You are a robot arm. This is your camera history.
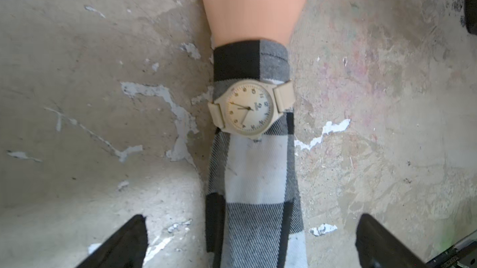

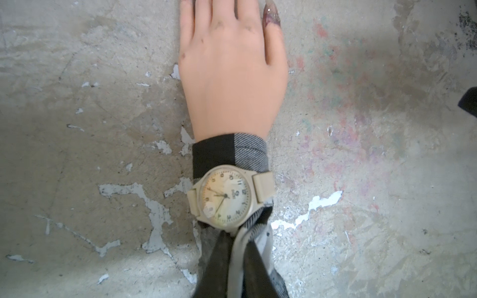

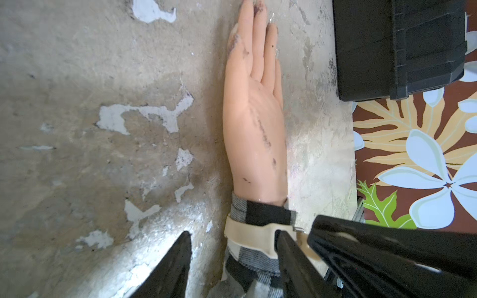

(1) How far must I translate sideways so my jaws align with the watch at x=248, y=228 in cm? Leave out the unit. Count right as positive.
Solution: +0.8
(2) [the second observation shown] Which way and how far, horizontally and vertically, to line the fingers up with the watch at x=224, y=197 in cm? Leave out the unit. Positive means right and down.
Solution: -0.7, -2.4
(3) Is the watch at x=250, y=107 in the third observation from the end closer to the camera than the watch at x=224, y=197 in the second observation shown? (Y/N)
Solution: N
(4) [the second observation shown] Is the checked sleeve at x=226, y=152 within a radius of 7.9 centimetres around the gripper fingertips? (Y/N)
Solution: Y
